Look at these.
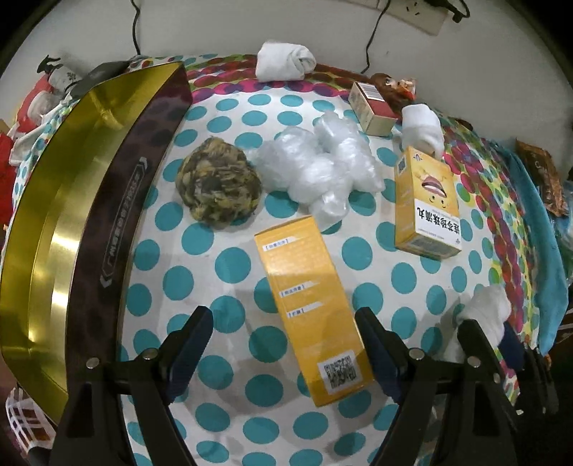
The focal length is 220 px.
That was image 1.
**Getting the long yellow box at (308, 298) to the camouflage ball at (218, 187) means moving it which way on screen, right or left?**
left

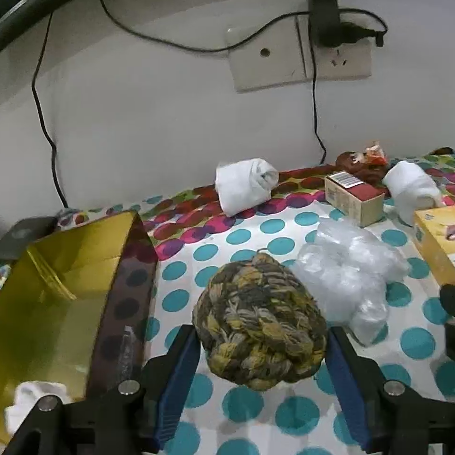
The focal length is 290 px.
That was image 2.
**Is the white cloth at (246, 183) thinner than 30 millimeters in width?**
nope

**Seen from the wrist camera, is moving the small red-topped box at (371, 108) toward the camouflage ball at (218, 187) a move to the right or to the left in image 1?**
left

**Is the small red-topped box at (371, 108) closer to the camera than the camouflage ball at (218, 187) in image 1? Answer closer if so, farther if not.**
farther

